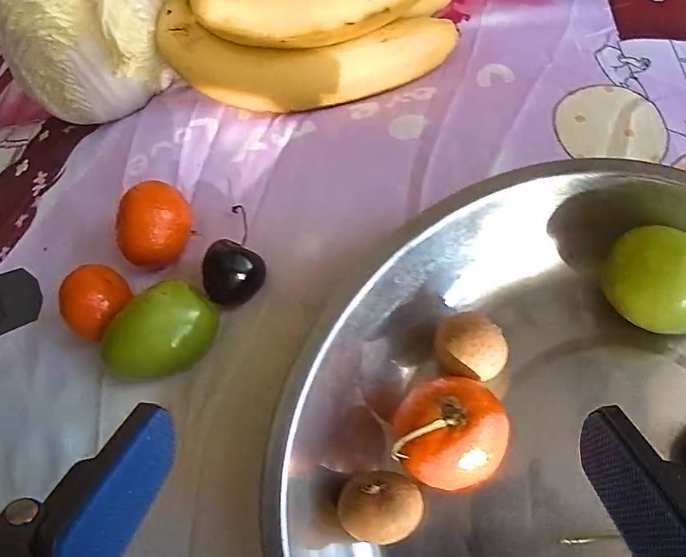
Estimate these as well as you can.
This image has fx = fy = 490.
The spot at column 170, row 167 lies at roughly 25 cm from the camera.
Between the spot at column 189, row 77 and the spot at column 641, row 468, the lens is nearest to the spot at column 641, row 468.
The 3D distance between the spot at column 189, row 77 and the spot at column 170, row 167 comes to 5 cm.
